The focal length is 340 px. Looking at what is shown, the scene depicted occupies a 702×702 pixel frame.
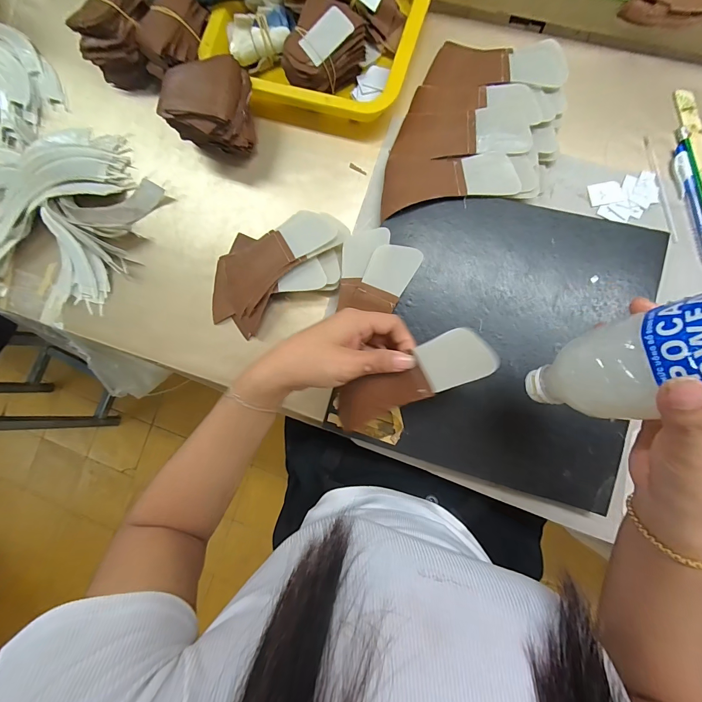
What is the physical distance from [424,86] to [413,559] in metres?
0.50

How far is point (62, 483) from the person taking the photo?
1353mm

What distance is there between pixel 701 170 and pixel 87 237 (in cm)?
72.6

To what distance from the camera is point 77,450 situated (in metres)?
1.23

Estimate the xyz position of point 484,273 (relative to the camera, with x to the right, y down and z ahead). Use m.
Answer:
(0.149, -0.087, 0.381)

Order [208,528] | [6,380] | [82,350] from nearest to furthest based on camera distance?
[208,528], [82,350], [6,380]

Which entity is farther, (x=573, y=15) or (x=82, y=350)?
(x=82, y=350)

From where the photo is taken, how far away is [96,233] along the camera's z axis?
18.86 inches

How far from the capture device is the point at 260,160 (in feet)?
1.47

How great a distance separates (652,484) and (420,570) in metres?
0.16

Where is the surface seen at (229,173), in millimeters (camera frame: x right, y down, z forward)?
(-160, -233, 450)

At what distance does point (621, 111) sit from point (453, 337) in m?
0.37

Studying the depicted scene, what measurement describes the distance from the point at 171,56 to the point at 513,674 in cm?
64.0

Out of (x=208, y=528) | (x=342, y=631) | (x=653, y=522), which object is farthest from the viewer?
(x=208, y=528)

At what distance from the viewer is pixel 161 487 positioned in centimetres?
30.7

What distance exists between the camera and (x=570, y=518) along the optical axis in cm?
37.1

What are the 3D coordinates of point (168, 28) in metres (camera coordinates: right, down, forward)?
(-0.215, -0.380, 0.402)

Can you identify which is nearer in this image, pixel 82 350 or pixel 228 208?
pixel 228 208

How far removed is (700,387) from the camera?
0.17 metres

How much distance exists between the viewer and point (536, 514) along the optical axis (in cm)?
38.1

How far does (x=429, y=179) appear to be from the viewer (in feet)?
1.28

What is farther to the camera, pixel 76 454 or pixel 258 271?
pixel 76 454

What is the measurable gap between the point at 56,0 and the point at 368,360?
0.70m
